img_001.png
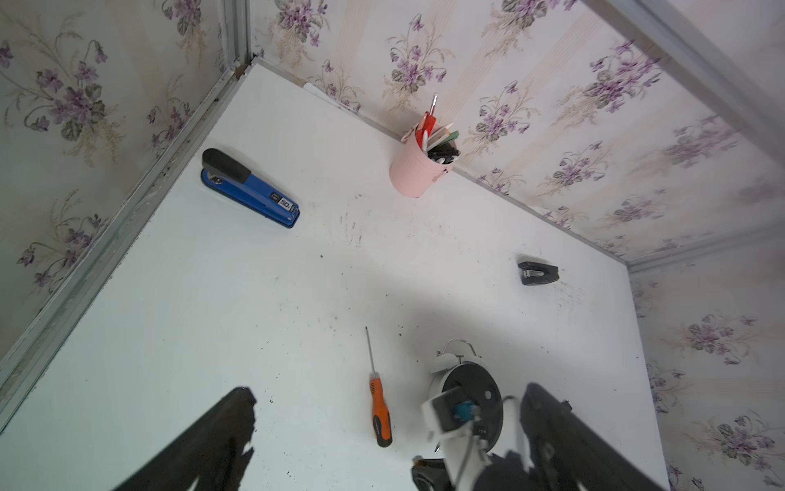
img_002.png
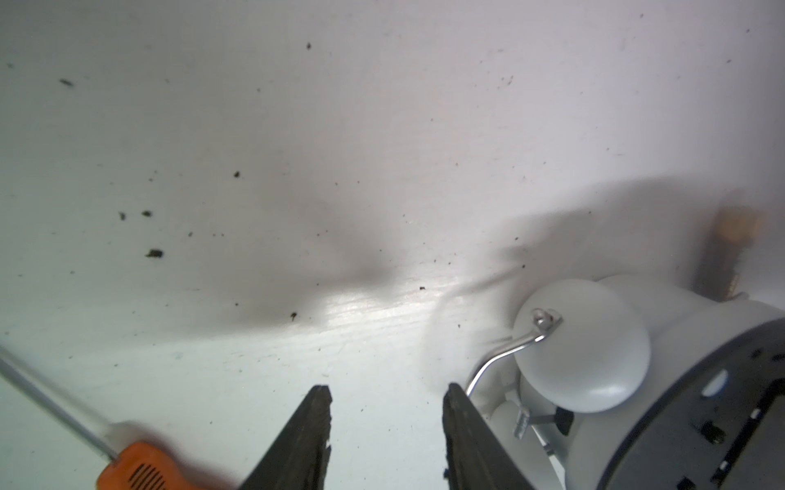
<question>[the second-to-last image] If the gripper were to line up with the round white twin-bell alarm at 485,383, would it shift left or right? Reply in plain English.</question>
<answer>For the round white twin-bell alarm at 485,383, it's right.</answer>
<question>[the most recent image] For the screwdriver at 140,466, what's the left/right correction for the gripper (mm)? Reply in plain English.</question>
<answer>Probably 96 mm left.</answer>
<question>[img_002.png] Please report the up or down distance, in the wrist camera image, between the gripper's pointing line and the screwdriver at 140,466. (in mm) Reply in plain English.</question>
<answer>Jog 33 mm down.</answer>
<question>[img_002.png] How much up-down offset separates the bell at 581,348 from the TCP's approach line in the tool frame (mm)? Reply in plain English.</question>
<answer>Just 8 mm up.</answer>
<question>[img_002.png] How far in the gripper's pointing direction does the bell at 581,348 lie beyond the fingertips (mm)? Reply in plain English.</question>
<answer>About 13 mm, forward only.</answer>
